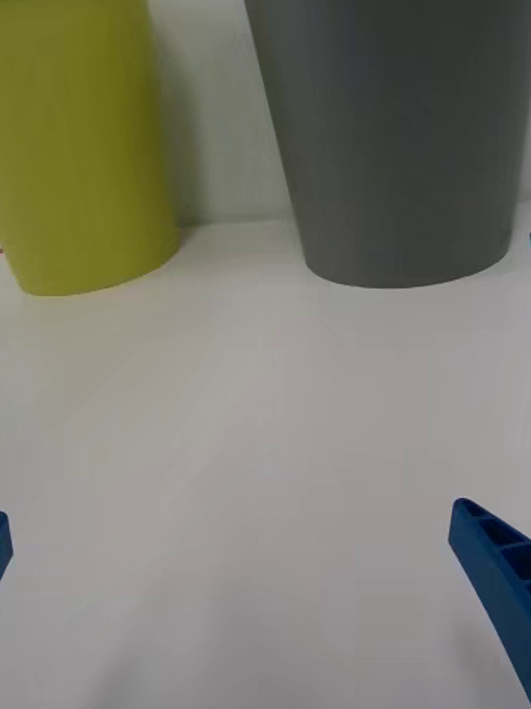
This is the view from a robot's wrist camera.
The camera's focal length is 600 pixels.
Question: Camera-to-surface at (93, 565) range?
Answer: 9.3 inches

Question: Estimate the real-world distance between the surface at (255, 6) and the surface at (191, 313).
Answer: 8.1 inches

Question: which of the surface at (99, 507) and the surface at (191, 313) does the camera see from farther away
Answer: the surface at (191, 313)

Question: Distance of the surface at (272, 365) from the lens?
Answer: 13.9 inches

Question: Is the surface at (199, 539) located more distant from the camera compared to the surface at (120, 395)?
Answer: no

